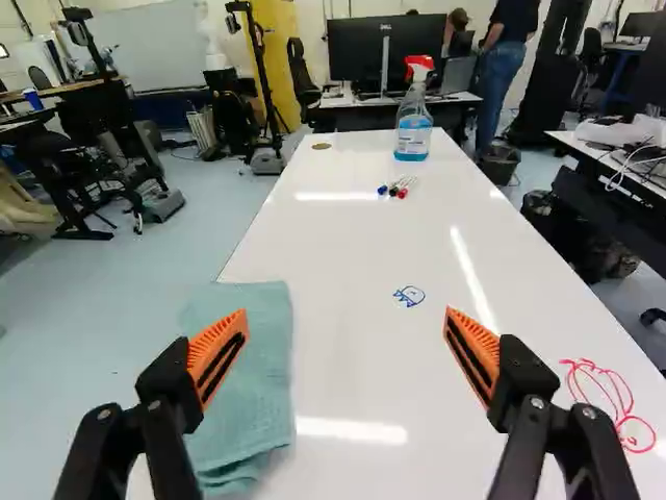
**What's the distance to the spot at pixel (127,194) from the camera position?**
6.3ft

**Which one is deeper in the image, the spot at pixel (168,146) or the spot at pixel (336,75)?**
the spot at pixel (168,146)

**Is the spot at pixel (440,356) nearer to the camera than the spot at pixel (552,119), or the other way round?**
the spot at pixel (440,356)

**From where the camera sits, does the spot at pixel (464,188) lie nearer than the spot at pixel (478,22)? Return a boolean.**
true

